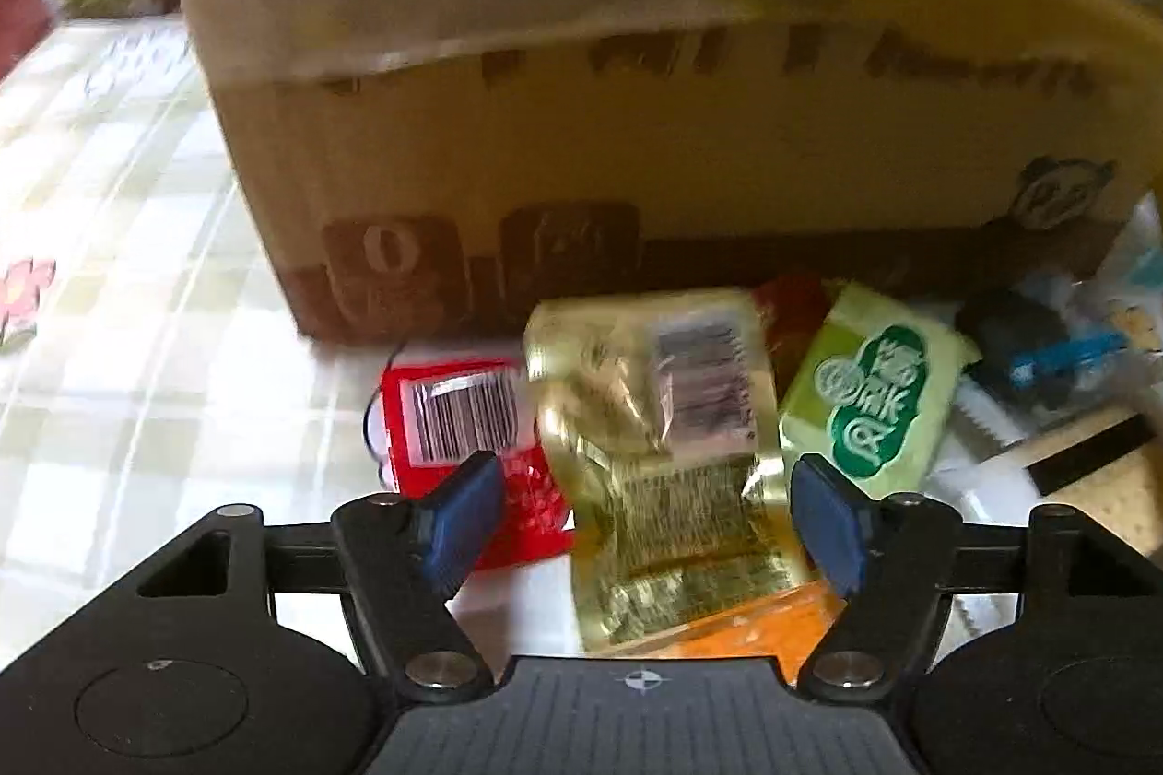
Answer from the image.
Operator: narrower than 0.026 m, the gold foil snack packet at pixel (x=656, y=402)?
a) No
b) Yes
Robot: a) No
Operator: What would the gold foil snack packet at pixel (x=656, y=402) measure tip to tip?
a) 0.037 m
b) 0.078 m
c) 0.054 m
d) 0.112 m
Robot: b) 0.078 m
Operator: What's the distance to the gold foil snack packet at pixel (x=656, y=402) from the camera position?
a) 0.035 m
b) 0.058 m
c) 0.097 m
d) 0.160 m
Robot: d) 0.160 m
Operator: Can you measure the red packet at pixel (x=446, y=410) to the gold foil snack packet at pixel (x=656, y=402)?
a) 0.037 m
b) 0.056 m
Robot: b) 0.056 m
